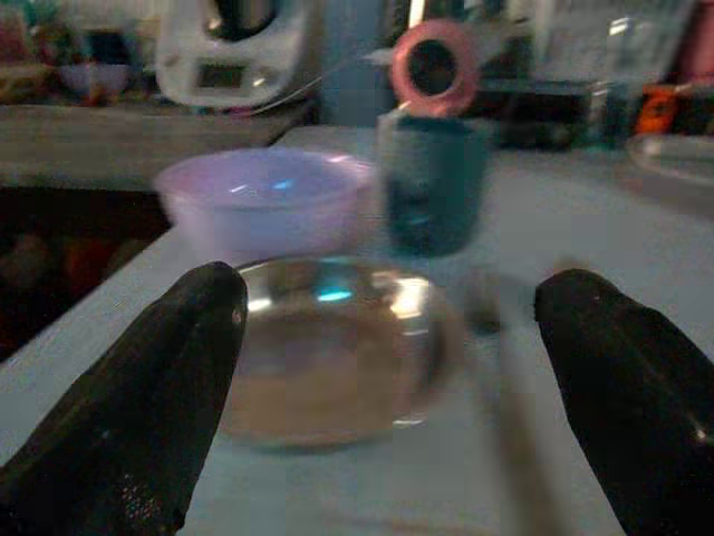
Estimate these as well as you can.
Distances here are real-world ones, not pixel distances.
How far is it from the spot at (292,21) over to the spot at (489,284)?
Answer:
67.1 cm
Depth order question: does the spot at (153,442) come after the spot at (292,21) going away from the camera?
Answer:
No
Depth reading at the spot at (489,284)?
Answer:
27.5 cm
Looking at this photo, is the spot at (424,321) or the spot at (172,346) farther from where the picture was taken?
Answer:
The spot at (424,321)
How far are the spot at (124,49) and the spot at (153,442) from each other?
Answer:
113.3 cm
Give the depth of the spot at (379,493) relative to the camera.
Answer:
14.9 cm
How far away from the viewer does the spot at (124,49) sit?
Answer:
96.9 cm
